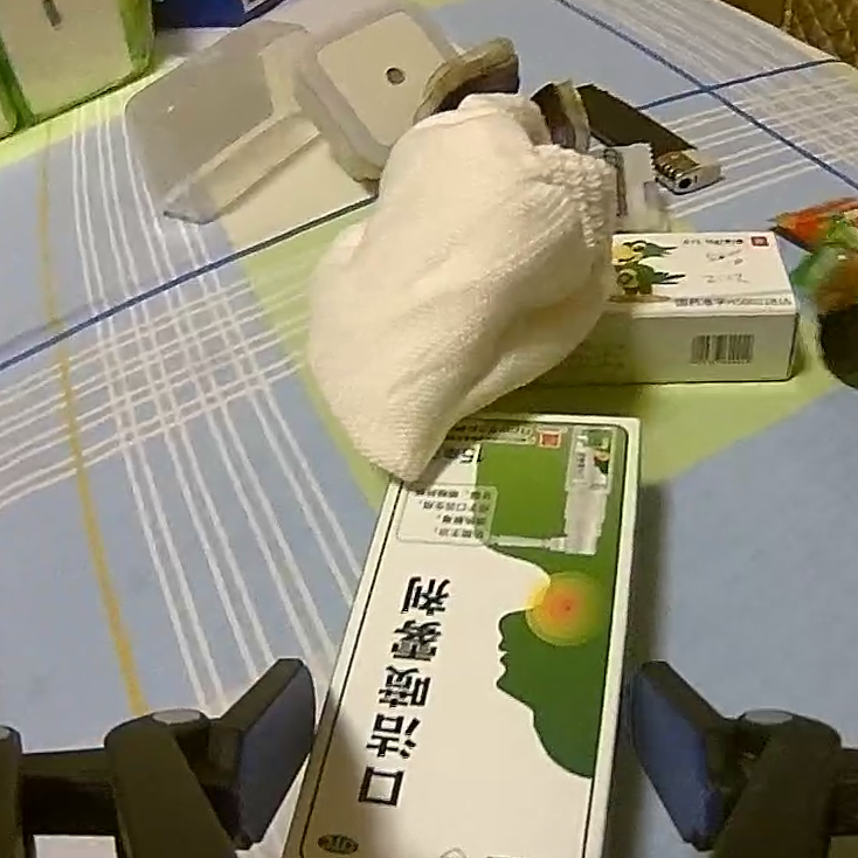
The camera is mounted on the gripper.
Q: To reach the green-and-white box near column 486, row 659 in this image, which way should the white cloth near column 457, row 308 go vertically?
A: Down
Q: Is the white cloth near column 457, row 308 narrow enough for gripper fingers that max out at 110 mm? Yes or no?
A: Yes
